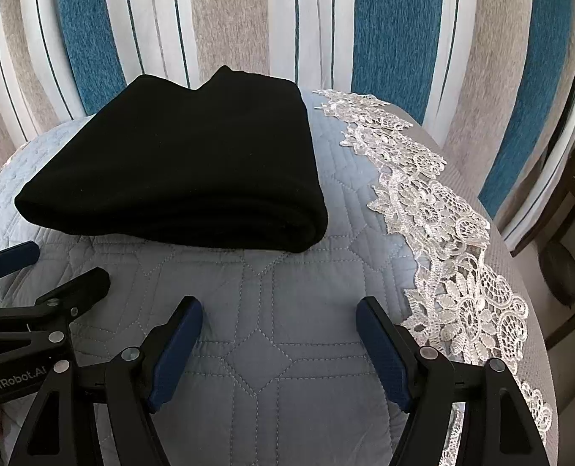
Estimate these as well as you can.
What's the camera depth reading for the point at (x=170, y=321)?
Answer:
Roughly 9.0 centimeters
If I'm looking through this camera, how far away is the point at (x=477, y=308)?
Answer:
Roughly 11.5 centimeters
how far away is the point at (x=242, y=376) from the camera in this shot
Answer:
Roughly 9.8 centimeters
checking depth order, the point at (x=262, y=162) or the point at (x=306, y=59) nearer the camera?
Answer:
The point at (x=262, y=162)
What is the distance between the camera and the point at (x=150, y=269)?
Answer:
Roughly 12.8 centimeters
